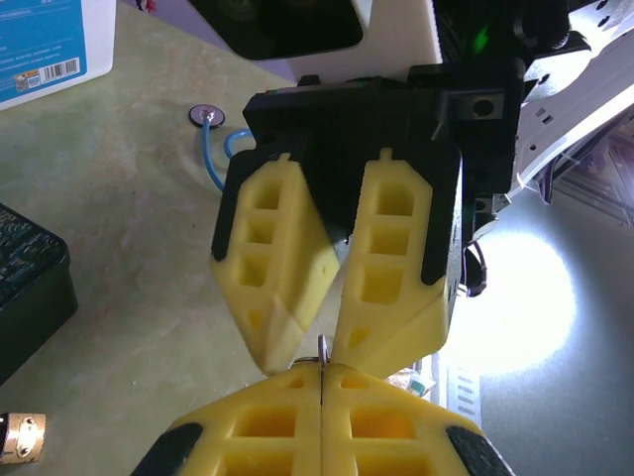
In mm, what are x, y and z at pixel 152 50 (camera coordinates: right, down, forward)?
(-241, -274, 563)

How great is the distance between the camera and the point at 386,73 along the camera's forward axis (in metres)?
0.135

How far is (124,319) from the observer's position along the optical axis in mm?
331

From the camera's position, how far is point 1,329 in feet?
0.779

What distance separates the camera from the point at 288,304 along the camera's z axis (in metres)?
0.115

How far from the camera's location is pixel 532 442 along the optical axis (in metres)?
0.403

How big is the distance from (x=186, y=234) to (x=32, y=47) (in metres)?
0.240

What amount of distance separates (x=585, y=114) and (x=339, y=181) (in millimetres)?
304

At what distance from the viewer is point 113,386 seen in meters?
0.300

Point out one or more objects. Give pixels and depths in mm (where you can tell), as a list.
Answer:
- blue cord [206, 115]
- padlock [21, 437]: 246 mm

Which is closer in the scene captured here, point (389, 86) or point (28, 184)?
point (389, 86)

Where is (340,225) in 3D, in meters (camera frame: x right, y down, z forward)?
(0.009, -0.005, 0.158)

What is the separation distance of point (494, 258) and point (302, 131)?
19.75 inches

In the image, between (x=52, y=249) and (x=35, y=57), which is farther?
(x=35, y=57)

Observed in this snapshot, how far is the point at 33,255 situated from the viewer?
25.3cm

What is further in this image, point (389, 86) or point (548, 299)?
point (548, 299)

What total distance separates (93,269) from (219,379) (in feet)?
0.494

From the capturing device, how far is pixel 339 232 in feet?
0.515
